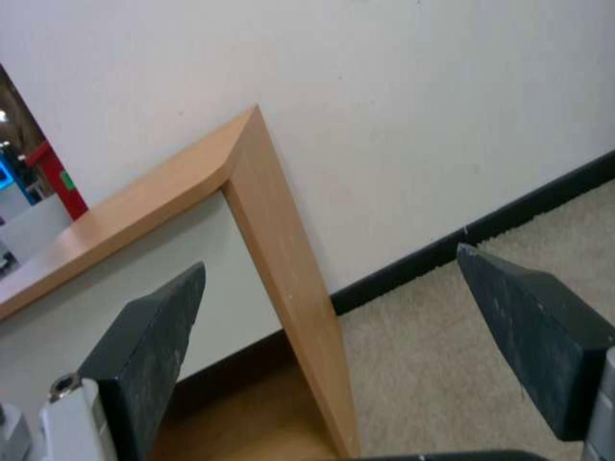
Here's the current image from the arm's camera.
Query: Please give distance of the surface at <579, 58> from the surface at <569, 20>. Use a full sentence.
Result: The surface at <579, 58> and the surface at <569, 20> are 2.7 in apart.
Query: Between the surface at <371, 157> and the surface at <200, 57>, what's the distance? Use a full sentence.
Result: The real-world distance between the surface at <371, 157> and the surface at <200, 57> is approximately 15.2 in.
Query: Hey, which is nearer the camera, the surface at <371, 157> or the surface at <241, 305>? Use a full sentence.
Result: Of the two, the surface at <371, 157> and the surface at <241, 305>, the one nearest the camera is the surface at <241, 305>.
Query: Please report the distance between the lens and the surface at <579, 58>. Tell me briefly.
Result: The surface at <579, 58> is at a depth of 26.0 in.
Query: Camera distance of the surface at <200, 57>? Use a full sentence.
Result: In camera coordinates, the surface at <200, 57> has a depth of 23.8 in.
